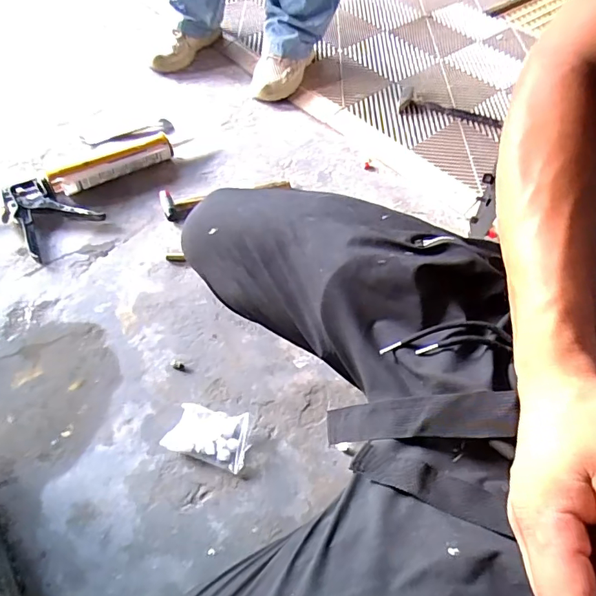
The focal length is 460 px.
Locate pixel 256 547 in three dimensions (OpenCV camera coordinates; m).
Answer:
(-0.049, 0.292, 0.543)

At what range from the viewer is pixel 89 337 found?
0.70 metres

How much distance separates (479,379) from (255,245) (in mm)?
257

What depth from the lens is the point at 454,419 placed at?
1.132 ft

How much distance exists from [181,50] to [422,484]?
121.4cm

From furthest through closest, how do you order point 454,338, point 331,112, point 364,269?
1. point 331,112
2. point 364,269
3. point 454,338

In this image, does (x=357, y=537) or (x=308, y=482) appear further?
(x=308, y=482)

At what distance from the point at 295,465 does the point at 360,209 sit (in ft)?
1.11

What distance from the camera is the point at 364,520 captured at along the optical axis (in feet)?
1.06

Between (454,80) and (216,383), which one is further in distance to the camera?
(454,80)

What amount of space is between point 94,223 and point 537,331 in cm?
78.0

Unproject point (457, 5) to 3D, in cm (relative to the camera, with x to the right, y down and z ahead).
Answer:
(50.7, -93.1, 147.8)

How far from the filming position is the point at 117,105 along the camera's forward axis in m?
1.08

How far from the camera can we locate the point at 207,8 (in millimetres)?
1166

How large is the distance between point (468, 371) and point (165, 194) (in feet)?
2.20

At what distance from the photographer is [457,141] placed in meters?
1.03

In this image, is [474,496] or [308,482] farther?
[308,482]

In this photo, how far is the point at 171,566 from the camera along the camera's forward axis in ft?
1.73

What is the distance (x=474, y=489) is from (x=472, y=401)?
61 millimetres

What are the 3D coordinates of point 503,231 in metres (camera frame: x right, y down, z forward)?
(0.144, -0.046, 0.325)

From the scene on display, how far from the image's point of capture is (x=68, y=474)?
585 millimetres

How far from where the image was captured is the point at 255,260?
488 millimetres

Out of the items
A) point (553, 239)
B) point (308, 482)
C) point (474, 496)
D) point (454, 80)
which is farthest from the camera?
point (454, 80)
